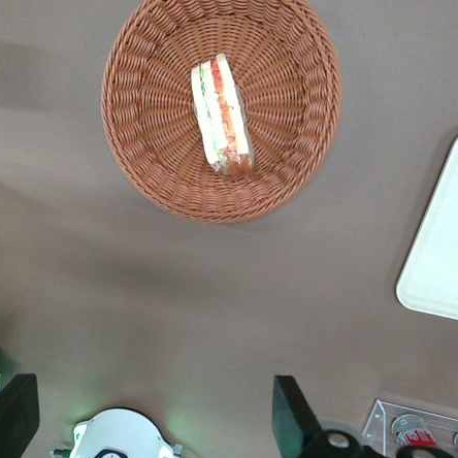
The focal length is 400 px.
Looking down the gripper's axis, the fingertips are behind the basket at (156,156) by 42 cm.
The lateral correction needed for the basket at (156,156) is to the left.
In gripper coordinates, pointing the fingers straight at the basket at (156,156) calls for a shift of 3 cm to the left and 12 cm up.
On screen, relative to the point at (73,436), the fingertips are higher.
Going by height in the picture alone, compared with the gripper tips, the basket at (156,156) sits higher.
